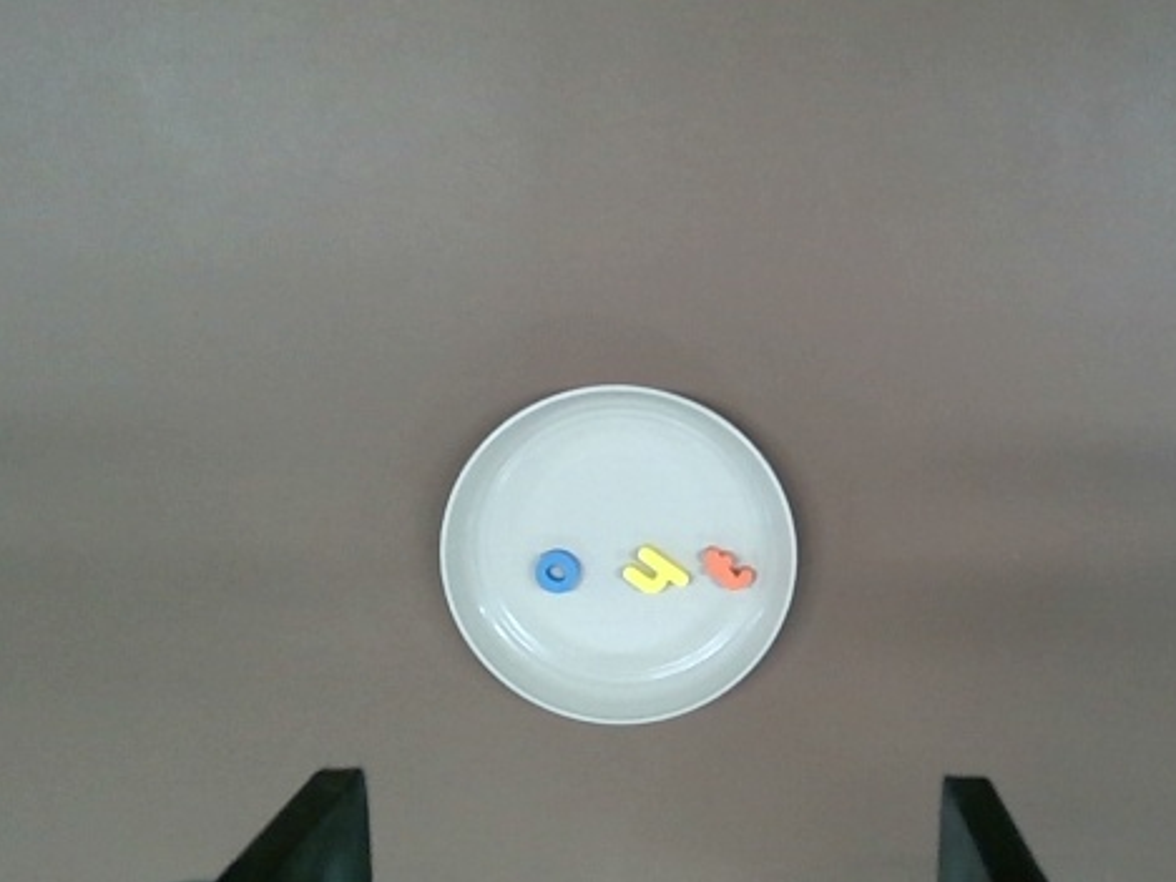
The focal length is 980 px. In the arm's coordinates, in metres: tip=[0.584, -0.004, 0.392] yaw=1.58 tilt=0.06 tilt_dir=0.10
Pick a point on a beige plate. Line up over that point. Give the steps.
Beige plate: at (621, 551)
Spot straight below the gripper: (697, 430)
Offset right in the image ≈ -0.045 m
Offset up in the image ≈ -0.072 m
Image right, in the arm's axes = (cos(yaw), sin(yaw)) = (cos(1.58), sin(1.58)) = (-0.009, 1.000)
Image up, in the arm's axes = (-sin(yaw), cos(yaw)) = (-1.000, -0.009)
Move = offset right × image right + offset up × image up = -0.045 × (-0.009, 1.000) + (-0.072) × (-1.000, -0.009) = (0.072, -0.044) m
Goal = tip + move = (0.584, -0.004) + (0.072, -0.044) = (0.656, -0.048) m
Distance to move = √(0.072² + (-0.044)²) = 0.084 m
Lined up to begin with (within 0.02 m)? 0.084 ≥ 0.02, so no
